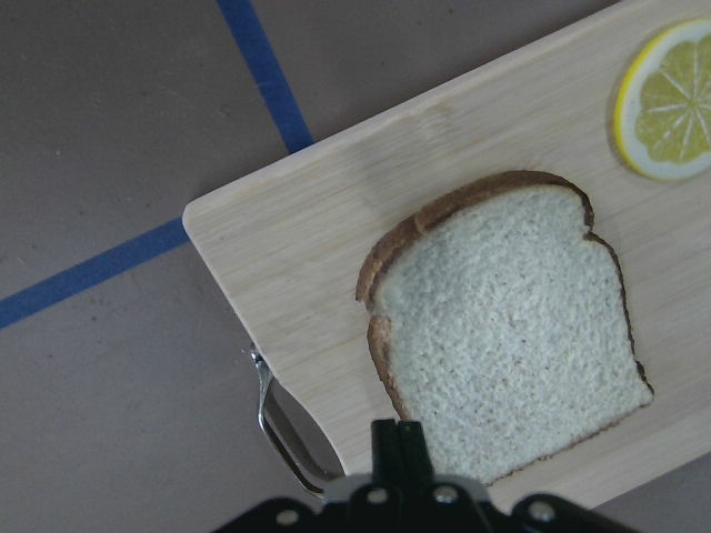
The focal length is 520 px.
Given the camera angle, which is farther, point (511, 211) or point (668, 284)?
point (668, 284)

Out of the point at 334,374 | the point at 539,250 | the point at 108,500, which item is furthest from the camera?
the point at 108,500

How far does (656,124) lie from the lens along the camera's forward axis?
0.631 ft

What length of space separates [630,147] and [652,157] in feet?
0.037

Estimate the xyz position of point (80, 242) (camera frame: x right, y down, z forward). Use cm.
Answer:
(-10.1, -0.9, 18.9)

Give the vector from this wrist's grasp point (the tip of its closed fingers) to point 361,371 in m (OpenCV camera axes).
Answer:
(-0.010, -0.014, 0.055)

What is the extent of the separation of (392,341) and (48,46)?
153mm

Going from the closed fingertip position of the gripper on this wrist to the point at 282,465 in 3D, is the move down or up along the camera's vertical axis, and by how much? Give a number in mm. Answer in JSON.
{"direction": "down", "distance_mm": 38}

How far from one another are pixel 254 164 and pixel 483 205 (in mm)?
84

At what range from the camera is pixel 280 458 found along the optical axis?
0.245 meters

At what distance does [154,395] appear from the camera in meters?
0.219

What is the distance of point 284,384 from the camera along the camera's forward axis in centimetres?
21.1

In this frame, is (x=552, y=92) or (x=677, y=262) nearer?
(x=552, y=92)

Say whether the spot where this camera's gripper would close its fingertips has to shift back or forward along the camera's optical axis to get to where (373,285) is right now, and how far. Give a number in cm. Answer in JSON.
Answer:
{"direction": "forward", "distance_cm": 2.7}

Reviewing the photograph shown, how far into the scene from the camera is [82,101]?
17.1 cm

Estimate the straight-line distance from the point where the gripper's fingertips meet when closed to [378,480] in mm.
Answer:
38

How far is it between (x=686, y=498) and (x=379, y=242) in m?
0.275

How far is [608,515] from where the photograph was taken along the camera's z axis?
30.6cm

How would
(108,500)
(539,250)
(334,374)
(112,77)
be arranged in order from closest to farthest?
(112,77) → (539,250) → (334,374) → (108,500)

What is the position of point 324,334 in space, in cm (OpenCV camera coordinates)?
(-1.3, 2.7, 20.5)

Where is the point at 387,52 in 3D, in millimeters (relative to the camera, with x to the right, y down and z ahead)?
(10, -76, 182)

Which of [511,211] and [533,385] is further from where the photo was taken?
[533,385]

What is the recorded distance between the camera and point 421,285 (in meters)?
0.191

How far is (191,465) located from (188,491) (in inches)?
0.61

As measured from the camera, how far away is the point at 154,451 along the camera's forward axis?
0.756 ft

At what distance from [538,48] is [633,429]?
0.640 ft

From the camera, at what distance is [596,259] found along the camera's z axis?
0.198m
